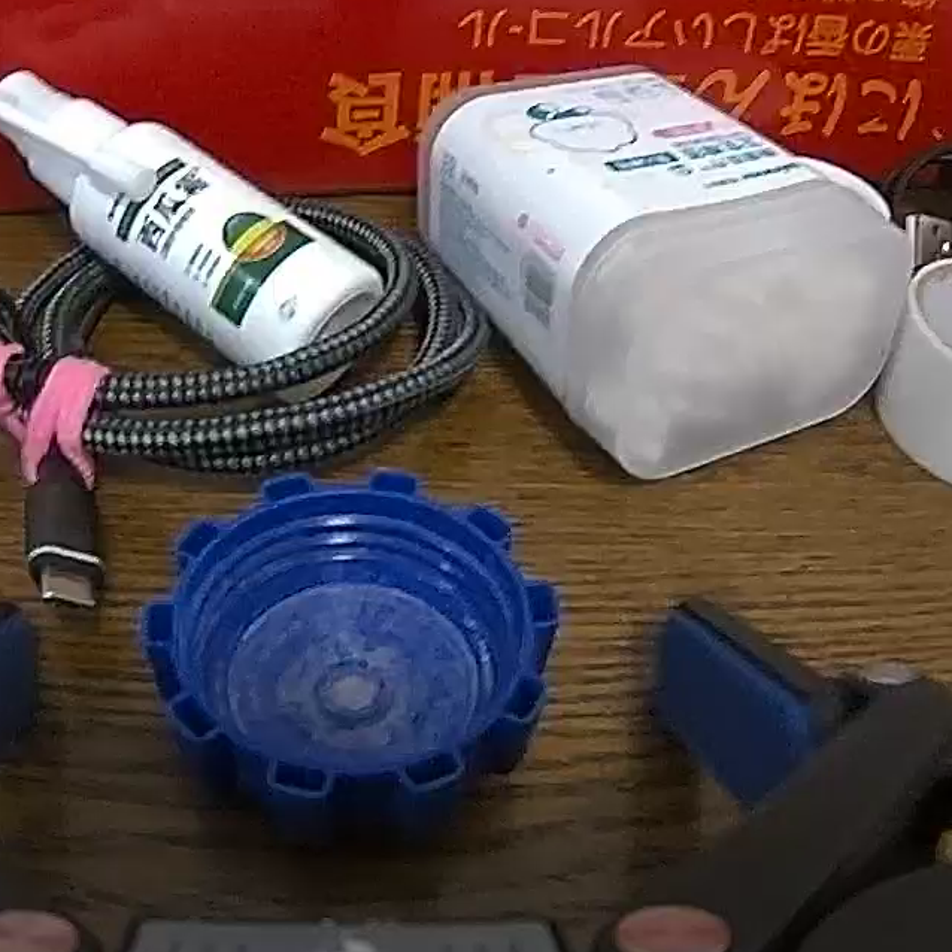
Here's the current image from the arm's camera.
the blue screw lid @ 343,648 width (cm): 5
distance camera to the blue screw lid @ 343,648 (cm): 14
